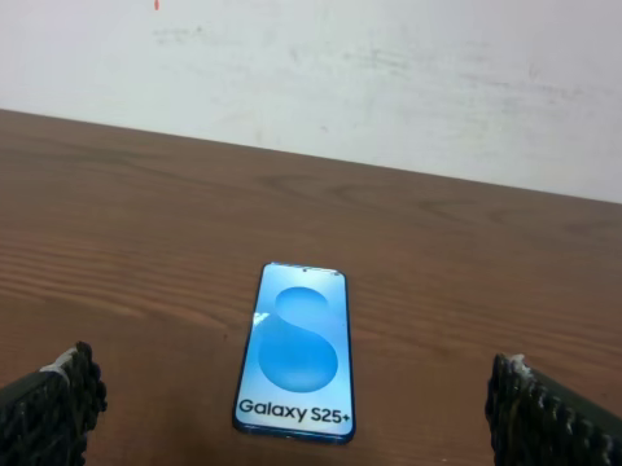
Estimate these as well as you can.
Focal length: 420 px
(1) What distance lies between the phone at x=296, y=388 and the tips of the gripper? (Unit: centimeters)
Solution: 19 centimeters.
